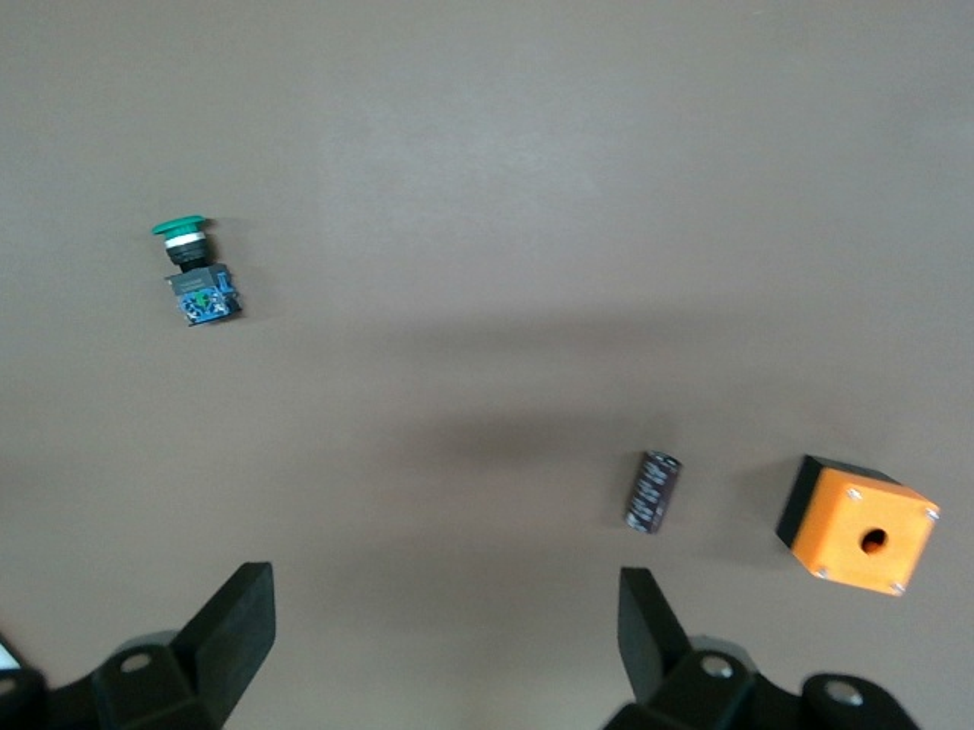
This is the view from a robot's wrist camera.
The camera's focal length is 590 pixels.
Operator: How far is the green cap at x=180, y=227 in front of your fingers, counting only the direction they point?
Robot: 11.3 in
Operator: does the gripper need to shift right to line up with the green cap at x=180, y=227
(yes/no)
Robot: no
